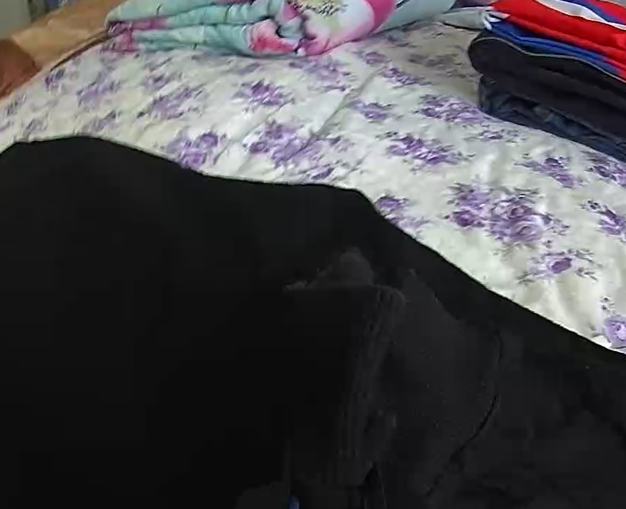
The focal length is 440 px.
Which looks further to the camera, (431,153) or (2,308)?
(431,153)

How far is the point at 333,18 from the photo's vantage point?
457mm

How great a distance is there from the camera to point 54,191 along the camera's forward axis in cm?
24.5

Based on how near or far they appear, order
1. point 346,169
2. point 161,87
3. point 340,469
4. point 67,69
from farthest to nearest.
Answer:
point 67,69
point 161,87
point 346,169
point 340,469

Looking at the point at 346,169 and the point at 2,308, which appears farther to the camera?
the point at 346,169

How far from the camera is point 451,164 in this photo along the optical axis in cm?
30.5

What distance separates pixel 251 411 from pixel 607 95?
0.373 metres

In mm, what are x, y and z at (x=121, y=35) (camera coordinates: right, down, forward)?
(-318, -385, 632)

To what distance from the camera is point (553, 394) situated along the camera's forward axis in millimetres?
146

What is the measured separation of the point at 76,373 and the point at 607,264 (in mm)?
282

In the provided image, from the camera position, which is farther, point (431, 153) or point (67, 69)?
point (67, 69)

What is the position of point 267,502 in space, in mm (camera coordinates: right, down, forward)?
(-10, 54, 85)

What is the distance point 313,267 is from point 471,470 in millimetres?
114

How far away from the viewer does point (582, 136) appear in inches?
14.00

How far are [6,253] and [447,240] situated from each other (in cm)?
25.4

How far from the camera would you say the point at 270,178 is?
0.291 metres

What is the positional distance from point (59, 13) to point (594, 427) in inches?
39.18

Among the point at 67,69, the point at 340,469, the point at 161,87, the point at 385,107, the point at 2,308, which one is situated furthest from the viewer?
the point at 67,69

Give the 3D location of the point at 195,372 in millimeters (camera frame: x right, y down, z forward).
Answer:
(-44, 43, 155)

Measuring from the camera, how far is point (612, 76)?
0.976 feet

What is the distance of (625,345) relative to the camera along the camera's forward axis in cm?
17.4

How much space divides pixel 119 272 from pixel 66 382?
6.4cm

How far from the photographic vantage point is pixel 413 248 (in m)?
0.214
